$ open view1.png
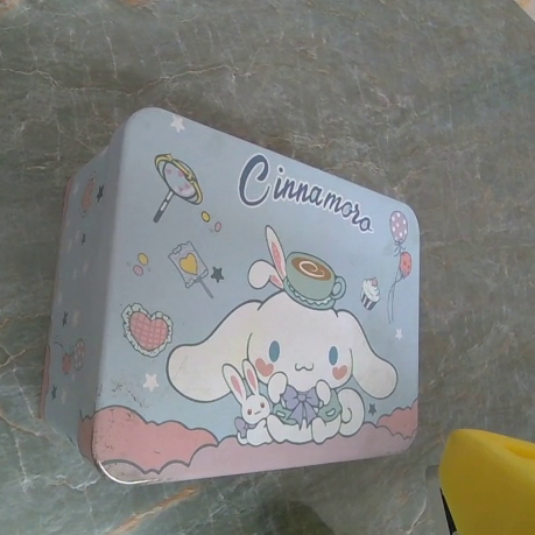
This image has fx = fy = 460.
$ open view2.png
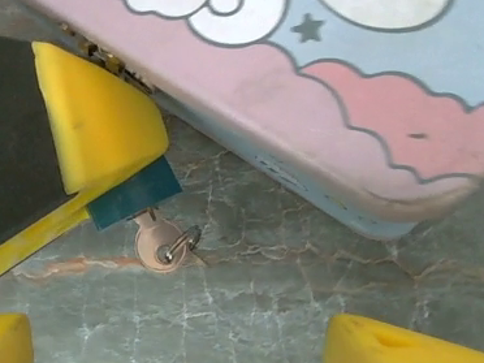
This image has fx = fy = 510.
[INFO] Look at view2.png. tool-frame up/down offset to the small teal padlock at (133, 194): Up by 0.005 m.
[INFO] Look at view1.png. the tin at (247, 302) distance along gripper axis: 0.087 m.
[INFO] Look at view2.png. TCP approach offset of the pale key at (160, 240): 0.041 m.
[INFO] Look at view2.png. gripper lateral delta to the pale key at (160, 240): Left by 0.005 m.
